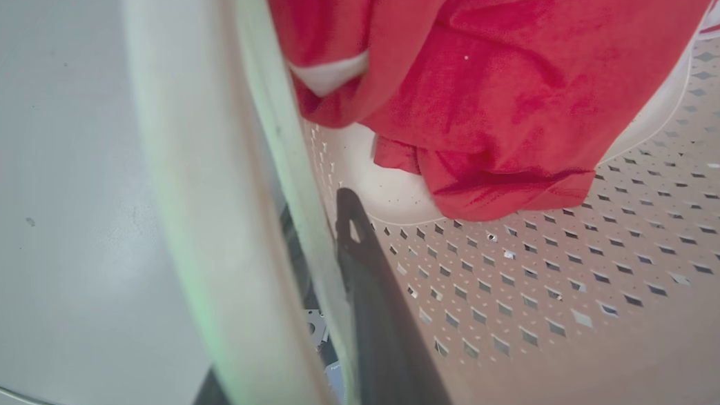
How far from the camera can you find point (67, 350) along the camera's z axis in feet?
1.342

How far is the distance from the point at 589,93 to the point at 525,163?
5.3 centimetres

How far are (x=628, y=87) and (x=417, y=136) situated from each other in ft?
0.386

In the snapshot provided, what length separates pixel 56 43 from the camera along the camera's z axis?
0.355 m

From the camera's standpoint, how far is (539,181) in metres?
0.238

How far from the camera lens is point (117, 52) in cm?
37.5

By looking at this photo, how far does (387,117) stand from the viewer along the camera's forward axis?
0.211 meters

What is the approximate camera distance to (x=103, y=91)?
37.8 centimetres

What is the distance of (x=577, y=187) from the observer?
9.76 inches

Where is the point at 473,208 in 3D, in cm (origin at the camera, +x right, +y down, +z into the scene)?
(7.9, 0.3, 24.6)

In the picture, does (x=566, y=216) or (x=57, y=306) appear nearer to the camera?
(x=566, y=216)

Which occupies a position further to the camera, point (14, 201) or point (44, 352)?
point (44, 352)

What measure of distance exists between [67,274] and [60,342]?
0.103m

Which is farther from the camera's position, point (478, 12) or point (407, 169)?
point (407, 169)

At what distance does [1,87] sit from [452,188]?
52.9 cm

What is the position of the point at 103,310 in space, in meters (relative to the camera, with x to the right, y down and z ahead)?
(-0.325, 0.139, 0.411)

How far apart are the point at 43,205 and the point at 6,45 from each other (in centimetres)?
21.0

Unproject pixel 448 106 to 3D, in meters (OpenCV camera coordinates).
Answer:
(0.053, -0.058, 0.205)

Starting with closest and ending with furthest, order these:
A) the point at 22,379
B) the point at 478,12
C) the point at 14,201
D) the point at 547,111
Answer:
1. the point at 478,12
2. the point at 547,111
3. the point at 14,201
4. the point at 22,379

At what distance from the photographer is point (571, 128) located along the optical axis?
0.699ft

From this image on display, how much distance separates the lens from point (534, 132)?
8.48 inches

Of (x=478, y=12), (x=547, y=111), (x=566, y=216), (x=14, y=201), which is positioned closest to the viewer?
(x=478, y=12)

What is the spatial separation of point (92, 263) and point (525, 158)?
46.4cm
